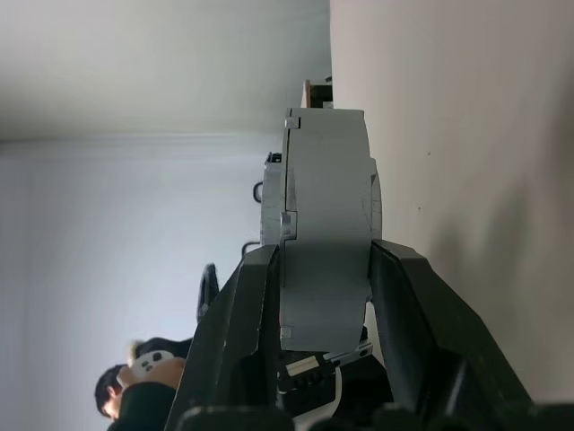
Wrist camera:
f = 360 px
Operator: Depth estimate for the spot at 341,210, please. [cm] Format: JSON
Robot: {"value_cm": 9.6}
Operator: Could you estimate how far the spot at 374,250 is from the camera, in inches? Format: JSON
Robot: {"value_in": 3.7}
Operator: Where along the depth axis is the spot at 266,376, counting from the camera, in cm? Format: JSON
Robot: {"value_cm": 6.4}
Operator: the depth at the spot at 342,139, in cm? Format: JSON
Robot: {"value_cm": 10.9}
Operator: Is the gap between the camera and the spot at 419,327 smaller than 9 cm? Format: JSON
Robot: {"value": true}
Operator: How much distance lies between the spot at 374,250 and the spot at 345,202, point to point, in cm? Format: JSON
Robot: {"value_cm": 1.5}
